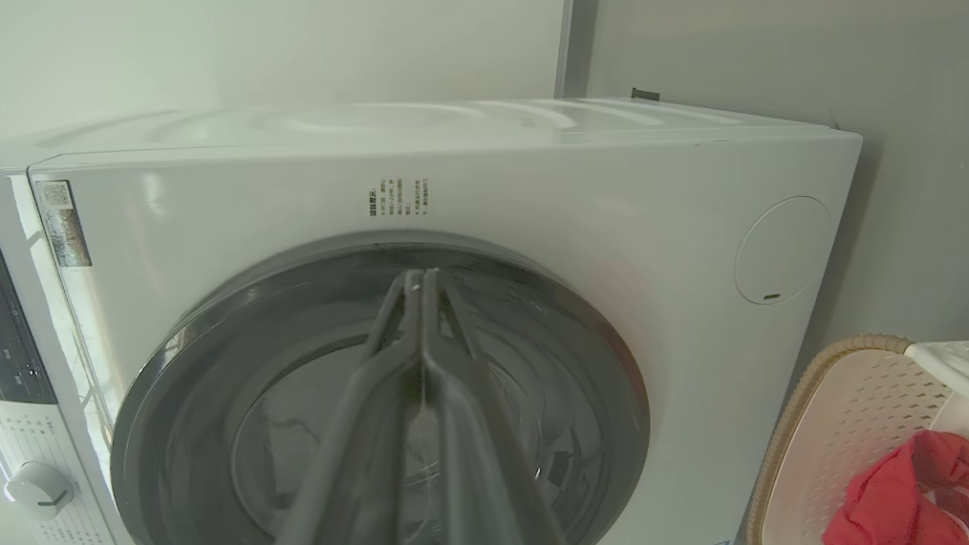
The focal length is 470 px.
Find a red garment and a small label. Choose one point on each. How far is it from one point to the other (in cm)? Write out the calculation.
Red garment: at (895, 535), depth ≈ 34.8 cm
Small label: at (398, 196), depth ≈ 37.8 cm
Gap in the image plane ≈ 47.6 cm
Depth gap = 37.8 - 34.8 = 3.0 cm
Distance = sqrt(gap in the image plane^2 + depth gap^2) = sqrt(47.6^2 + 3.0^2) = 47.7 cm
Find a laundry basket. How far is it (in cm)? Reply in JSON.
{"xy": [887, 387], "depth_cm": 34.9}
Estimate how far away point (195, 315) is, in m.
0.378
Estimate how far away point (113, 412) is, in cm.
41.6
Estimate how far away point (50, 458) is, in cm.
45.4
